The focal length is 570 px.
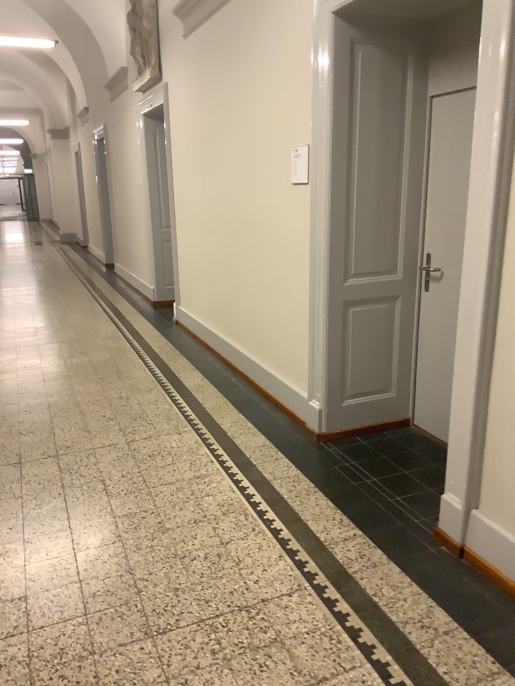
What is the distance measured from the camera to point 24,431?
12.0ft

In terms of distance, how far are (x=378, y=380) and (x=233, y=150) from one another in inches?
83.5

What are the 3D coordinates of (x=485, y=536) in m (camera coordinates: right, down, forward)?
(0.90, 0.78, 2.22)

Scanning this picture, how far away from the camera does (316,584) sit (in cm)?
221

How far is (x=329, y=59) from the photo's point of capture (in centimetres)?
295

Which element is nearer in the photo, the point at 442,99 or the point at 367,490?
the point at 367,490

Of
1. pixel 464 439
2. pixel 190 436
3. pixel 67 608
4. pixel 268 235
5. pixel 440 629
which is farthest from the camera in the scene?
pixel 268 235

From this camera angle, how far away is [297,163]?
3.41 m

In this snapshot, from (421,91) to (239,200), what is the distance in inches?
66.1

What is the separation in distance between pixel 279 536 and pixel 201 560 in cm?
37

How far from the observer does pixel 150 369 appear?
4758 millimetres

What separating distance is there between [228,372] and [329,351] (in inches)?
63.1

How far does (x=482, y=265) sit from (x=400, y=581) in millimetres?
1250

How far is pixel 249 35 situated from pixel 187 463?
288 centimetres

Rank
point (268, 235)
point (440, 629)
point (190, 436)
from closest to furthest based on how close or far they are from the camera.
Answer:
point (440, 629) → point (190, 436) → point (268, 235)

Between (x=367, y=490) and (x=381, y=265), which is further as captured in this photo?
(x=381, y=265)

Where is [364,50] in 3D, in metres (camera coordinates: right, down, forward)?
(0.57, -1.50, 2.99)

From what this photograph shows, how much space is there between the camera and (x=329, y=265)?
3.20 m

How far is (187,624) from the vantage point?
2023mm

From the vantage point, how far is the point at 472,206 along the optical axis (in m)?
2.08

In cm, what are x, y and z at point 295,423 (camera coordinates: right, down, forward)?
(25, 57, 370)

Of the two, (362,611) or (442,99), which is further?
(442,99)

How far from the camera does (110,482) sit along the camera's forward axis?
2.99 metres
